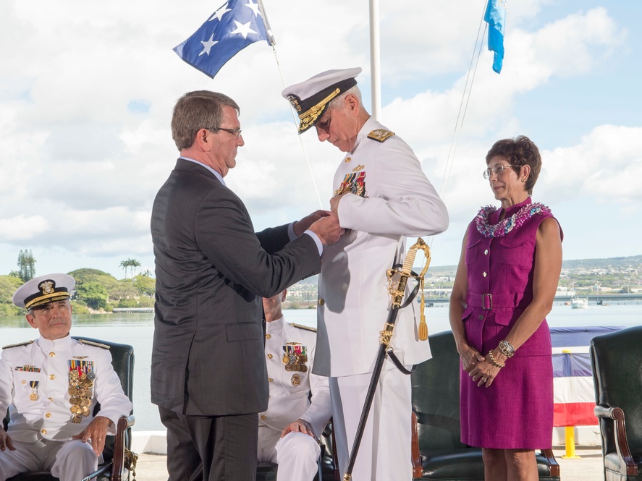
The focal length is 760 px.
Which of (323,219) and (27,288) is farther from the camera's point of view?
(27,288)

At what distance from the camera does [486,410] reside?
2.57m

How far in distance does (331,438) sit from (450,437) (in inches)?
26.3

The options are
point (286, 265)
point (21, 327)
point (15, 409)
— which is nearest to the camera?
point (286, 265)

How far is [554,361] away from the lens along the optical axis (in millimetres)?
4464

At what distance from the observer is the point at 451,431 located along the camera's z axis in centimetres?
337

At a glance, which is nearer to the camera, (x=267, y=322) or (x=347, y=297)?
(x=347, y=297)

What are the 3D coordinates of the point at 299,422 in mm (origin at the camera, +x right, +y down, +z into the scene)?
(-81, 680, 2835)

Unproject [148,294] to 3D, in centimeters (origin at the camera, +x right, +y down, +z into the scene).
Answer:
(-100, 31, 440)

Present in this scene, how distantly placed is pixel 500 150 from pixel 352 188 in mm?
857

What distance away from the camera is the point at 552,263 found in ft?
8.29

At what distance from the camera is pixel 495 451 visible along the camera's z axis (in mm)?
2606

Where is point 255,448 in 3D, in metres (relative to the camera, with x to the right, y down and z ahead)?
(-0.17, 0.55, 1.99)

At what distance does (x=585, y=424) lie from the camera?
176 inches

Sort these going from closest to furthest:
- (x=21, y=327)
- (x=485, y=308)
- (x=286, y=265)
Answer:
(x=286, y=265), (x=485, y=308), (x=21, y=327)

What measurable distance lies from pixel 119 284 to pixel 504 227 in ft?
10.6

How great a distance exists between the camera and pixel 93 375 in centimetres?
322

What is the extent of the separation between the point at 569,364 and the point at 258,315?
9.75 ft

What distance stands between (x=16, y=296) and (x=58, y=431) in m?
0.60

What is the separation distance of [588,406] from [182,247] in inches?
130

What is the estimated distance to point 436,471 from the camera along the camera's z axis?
3.01m

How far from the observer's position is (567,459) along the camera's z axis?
456 centimetres

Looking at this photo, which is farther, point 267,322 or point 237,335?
point 267,322
